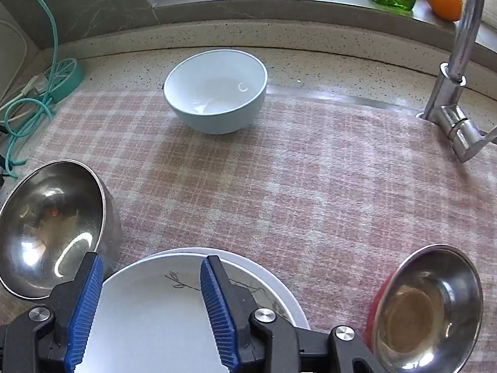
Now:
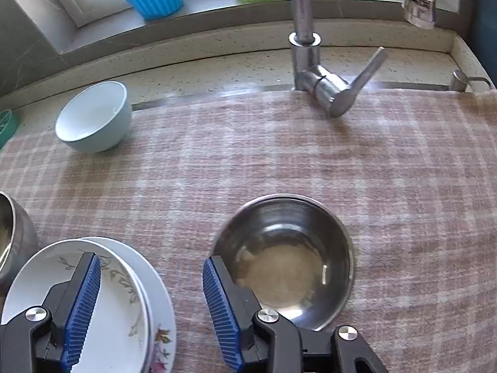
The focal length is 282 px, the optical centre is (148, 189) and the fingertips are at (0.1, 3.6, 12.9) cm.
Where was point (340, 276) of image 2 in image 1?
[464, 330]
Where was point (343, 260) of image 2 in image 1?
[468, 314]
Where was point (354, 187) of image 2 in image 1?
[469, 240]
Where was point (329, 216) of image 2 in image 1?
[467, 269]
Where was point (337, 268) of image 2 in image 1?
[463, 322]
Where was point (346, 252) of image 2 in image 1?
[474, 307]
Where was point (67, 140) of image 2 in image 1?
[183, 111]
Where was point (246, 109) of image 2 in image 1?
[384, 127]
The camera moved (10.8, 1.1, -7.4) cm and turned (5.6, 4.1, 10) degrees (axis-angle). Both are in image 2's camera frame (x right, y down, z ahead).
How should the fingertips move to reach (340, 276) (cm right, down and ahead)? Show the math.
Same point in image 1: (464, 330)
Lens distortion: too large to triangulate
Depth by eye ≈ 16.1 cm
Right of the camera ≈ 13.7 cm
Down from the camera ≈ 6.2 cm
From the fingertips = (right, down, depth) - fingertips = (13.7, 6.2, 16.1) - (0.1, 3.6, 12.9) = (13.6, 2.6, 3.2) cm
Between the fingers? no
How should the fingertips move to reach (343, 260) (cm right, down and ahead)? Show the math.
Same point in image 1: (468, 314)
Lens distortion: too large to triangulate
Depth by eye ≈ 16.1 cm
Right of the camera ≈ 13.9 cm
Down from the camera ≈ 5.0 cm
From the fingertips = (right, down, depth) - fingertips = (13.9, 5.0, 16.1) - (0.1, 3.6, 12.9) = (13.8, 1.4, 3.2) cm
Between the fingers? no
